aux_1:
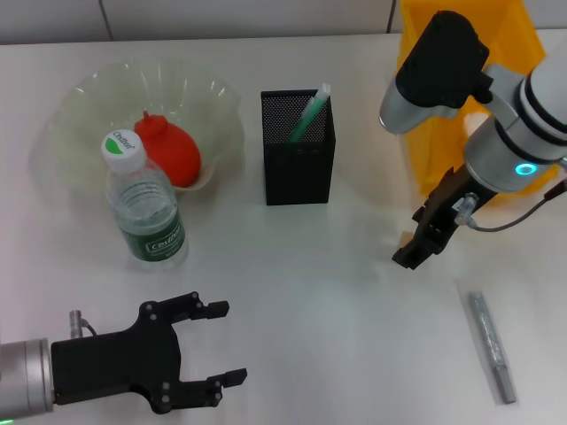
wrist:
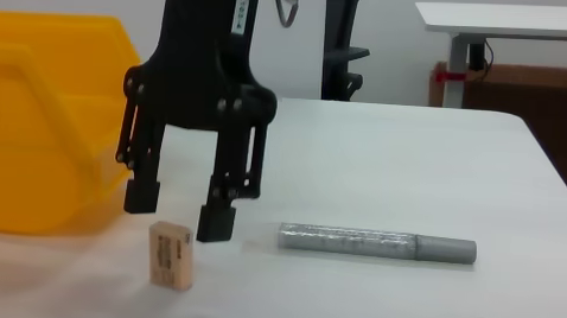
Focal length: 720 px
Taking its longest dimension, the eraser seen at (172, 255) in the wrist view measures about 3.6 cm.
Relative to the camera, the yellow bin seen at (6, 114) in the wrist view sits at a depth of 41.7 cm.
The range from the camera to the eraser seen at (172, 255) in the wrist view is 37.5 cm.
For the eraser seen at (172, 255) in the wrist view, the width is 2.3 cm.
